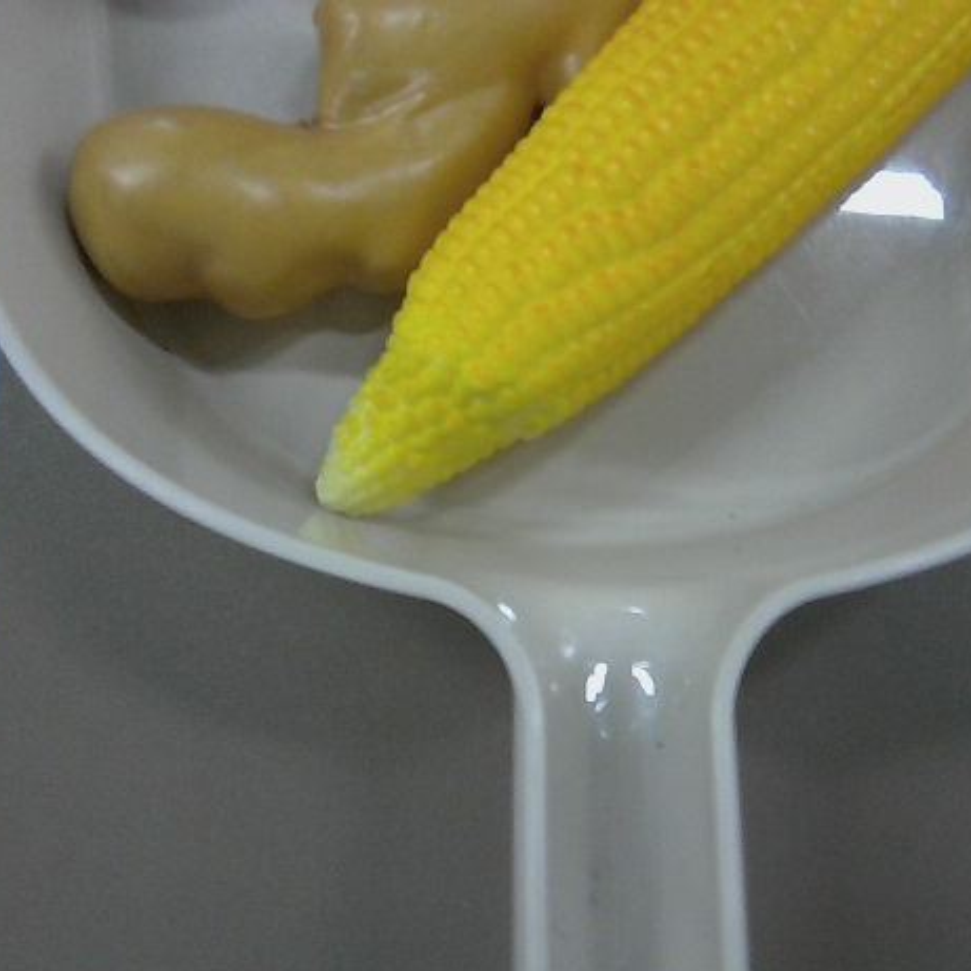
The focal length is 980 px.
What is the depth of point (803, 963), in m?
0.197
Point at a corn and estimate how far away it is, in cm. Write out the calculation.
Location: (723, 116)
Edges: (550, 109), (721, 298)
Size in the image = sqrt((721 - 550)**2 + (298 - 109)**2) = 255 px
True size ~ 4.5 cm
Distance from the camera = focal length * true size / size in the image = 980 * 4.5 / 255 = 17.3 cm
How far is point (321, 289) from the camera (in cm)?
18.6
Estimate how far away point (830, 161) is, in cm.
17.4
